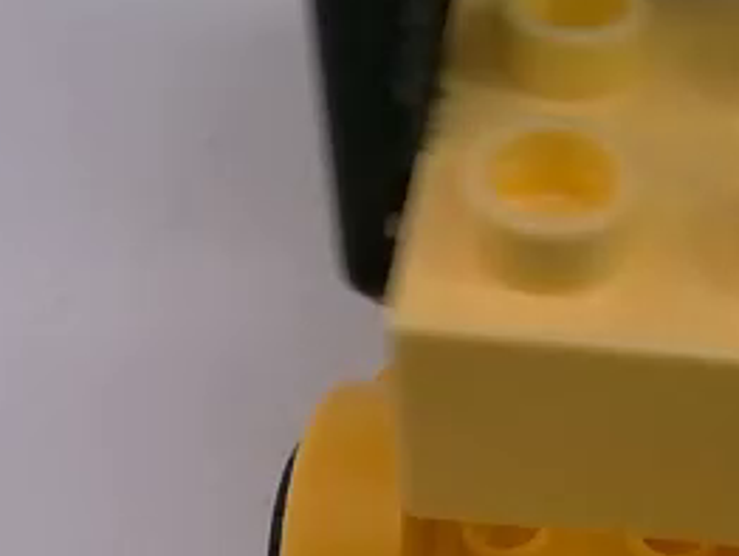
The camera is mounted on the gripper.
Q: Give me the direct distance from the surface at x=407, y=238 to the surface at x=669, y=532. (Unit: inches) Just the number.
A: 1.0
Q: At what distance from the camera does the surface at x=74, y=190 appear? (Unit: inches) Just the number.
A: 7.4
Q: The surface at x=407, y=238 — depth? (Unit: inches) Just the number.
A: 2.6
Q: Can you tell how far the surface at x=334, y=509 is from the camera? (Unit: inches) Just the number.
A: 4.0
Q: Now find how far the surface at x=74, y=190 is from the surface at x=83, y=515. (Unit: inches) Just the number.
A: 2.5
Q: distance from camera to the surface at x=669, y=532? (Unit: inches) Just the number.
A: 2.8
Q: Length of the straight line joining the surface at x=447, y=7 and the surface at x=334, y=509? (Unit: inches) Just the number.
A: 1.9
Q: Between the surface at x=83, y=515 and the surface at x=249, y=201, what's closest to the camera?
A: surface at x=83, y=515
